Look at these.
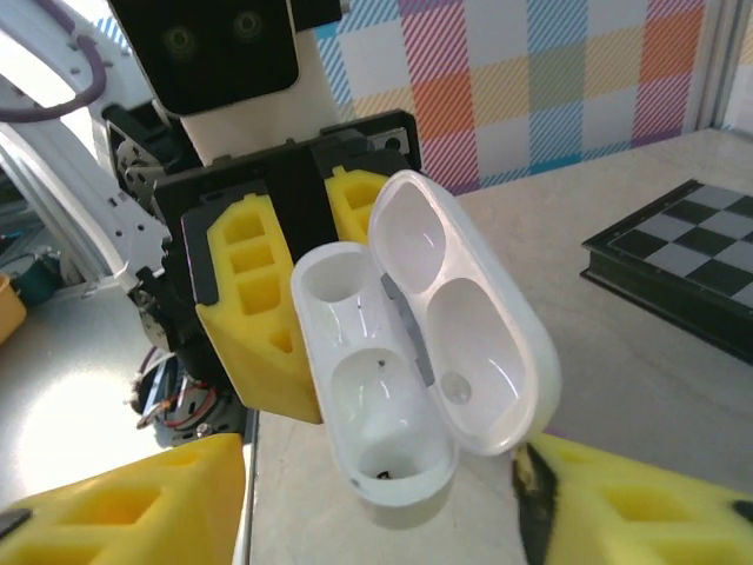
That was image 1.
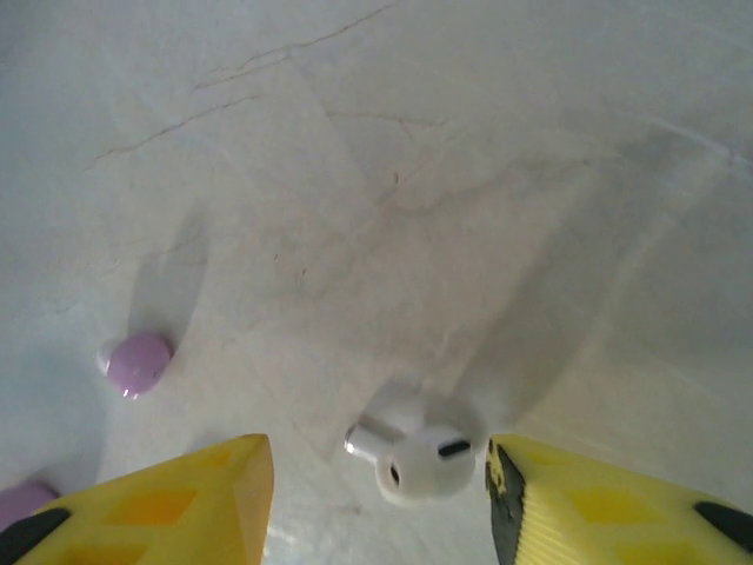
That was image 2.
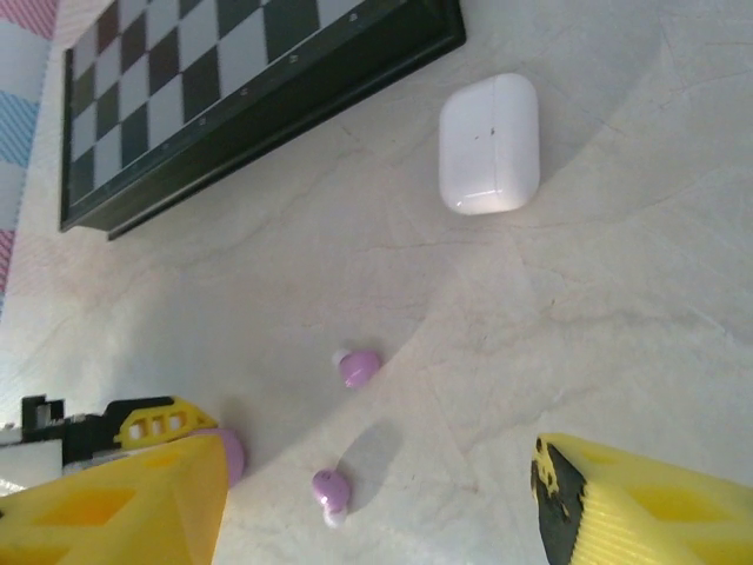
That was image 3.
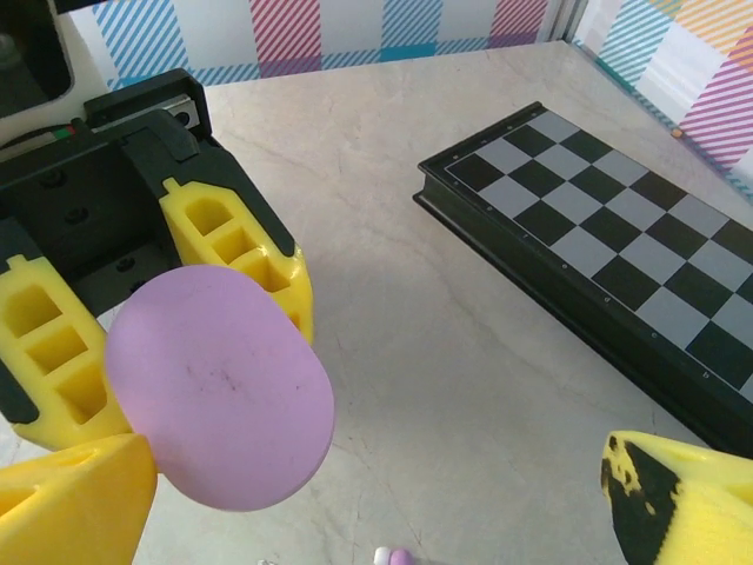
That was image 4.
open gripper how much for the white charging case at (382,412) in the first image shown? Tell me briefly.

Probably around 3.9cm.

